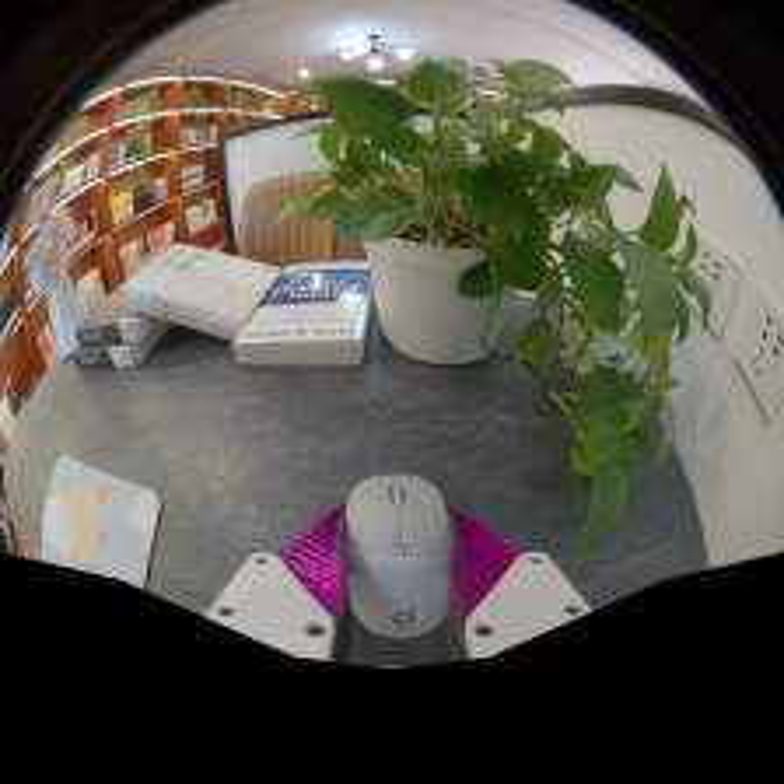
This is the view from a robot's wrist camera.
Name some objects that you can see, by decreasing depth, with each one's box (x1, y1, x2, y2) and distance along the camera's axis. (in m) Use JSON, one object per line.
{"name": "wooden chair", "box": [238, 172, 364, 266], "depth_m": 1.051}
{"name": "thick white book", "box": [231, 262, 371, 364], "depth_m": 0.321}
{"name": "thick white book", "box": [122, 245, 280, 340], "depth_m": 0.319}

